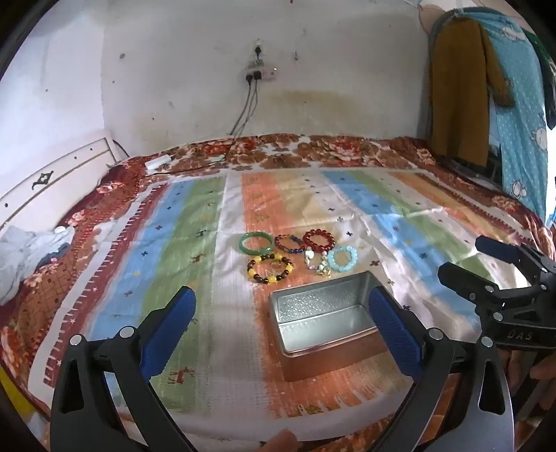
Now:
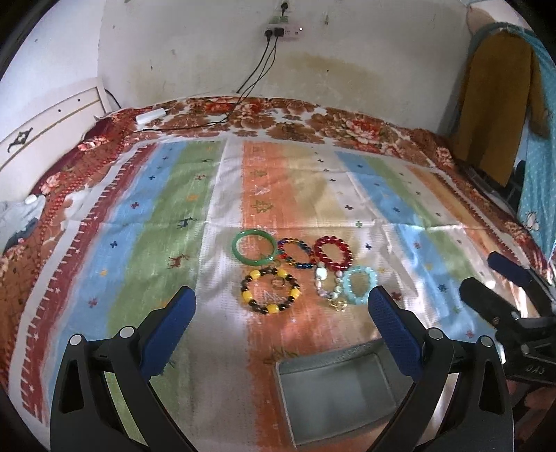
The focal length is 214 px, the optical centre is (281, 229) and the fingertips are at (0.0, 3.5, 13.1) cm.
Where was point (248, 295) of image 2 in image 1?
[253, 272]
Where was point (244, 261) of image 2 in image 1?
[248, 253]
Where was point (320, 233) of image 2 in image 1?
[308, 229]
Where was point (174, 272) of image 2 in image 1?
[195, 265]
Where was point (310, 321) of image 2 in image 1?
[302, 285]
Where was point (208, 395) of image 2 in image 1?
[222, 342]
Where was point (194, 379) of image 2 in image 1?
[211, 331]
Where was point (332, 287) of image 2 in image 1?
[319, 262]
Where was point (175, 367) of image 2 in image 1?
[197, 323]
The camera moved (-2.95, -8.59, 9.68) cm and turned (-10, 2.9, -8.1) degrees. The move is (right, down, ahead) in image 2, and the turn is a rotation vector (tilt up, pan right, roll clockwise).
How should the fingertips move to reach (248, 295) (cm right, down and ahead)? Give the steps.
Match in image 1: (253, 272)
Lens distortion: small
With the camera's turn undone = (253, 272) rotated by (10, -2.9, 8.1) degrees = (239, 229)
Disparity in y = 229 − 295 = -66 px
Pixels from centre = 229 − 229 = 0 px
Depth = (focal length × move down − pixels from centre × move ahead) / disparity = (214 × (-8.59) − 0 × 9.68) / (-66) = (-1838.26 − 0) / (-66) = -1838.26 / (-66) = 27.9 cm
Right of the camera ≈ -4.5 cm
Down from the camera ≈ 8.9 cm
From the fingertips = (right, down, depth) − fingertips = (-4.5, 8.9, 27.9) − (0.0, 3.5, 13.1) = (-4.5, 5.4, 14.8) cm
Between the fingers? no
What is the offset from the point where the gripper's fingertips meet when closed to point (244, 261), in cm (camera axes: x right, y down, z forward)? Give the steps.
Match in image 1: (248, 253)
Lens distortion: small
With the camera's turn undone = (248, 253) rotated by (10, -2.9, 8.1) degrees = (236, 210)
Disparity in y = 210 − 261 = -51 px
Pixels from centre = 210 − 229 = -19 px
Depth = (focal length × move down − pixels from centre × move ahead) / disparity = (214 × (-8.59) − (-19) × 9.68) / (-51) = (-1838.26 − (-183.92)) / (-51) = -1654.34 / (-51) = 32.4 cm
Right of the camera = (x − centre x) × depth / focal length = (244 − 281) × 32.4 / 214 = -5.6 cm
Down from the camera = (y − centre y) × depth / focal length = (261 − 229) × 32.4 / 214 = 4.8 cm
From the fingertips = (right, down, depth) − fingertips = (-5.6, 4.8, 32.4) − (0.0, 3.5, 13.1) = (-5.6, 1.3, 19.3) cm
Between the fingers? no
